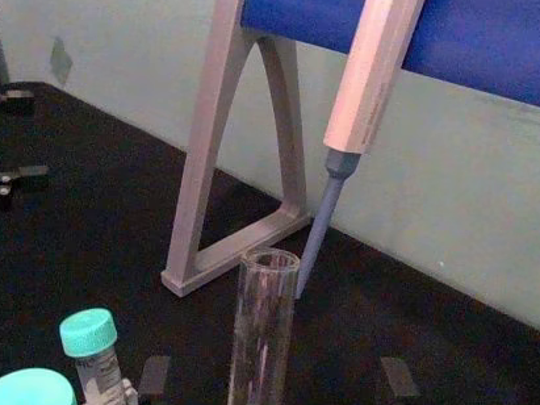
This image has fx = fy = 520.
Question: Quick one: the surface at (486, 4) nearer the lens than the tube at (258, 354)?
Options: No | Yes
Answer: No

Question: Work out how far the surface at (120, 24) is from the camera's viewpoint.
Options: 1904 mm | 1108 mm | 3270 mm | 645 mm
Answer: 645 mm

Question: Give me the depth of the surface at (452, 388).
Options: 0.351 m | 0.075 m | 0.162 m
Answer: 0.351 m

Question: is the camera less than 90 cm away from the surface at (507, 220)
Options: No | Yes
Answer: Yes

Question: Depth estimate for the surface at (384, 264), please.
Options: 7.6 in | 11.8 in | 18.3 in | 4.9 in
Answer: 18.3 in

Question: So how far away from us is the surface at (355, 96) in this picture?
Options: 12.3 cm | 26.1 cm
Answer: 26.1 cm

